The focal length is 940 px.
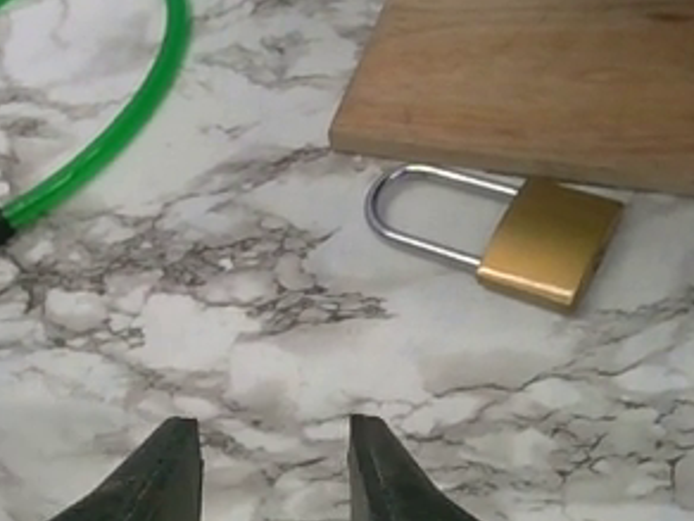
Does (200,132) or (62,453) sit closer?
(62,453)

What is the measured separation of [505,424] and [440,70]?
192mm

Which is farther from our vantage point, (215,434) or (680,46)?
(680,46)

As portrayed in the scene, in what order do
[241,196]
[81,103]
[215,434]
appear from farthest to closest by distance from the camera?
[81,103]
[241,196]
[215,434]

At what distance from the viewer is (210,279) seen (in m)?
0.464

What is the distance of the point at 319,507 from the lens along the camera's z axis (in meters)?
0.386

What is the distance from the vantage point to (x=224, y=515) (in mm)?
393

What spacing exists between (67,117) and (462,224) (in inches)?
10.05

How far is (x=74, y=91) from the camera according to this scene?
0.567m

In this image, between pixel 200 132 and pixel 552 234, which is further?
pixel 200 132

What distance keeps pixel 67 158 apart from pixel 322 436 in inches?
9.54

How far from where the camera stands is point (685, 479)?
1.173 feet

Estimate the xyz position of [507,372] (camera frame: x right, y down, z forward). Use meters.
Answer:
(0.068, 0.048, 0.399)

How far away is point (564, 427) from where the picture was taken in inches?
14.97

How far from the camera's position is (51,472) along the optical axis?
16.74 inches

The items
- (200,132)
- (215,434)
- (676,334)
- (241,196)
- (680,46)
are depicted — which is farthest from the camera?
(200,132)

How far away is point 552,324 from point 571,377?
26 millimetres

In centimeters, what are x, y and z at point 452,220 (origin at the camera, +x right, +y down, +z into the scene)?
(5.0, -1.9, 44.8)

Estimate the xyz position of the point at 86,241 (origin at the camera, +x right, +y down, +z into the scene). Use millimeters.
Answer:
(-140, -10, 497)

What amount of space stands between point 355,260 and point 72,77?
0.241 meters

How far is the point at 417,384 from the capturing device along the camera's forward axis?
1.332 ft

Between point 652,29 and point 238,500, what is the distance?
29.8 centimetres

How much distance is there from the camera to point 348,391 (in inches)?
16.23
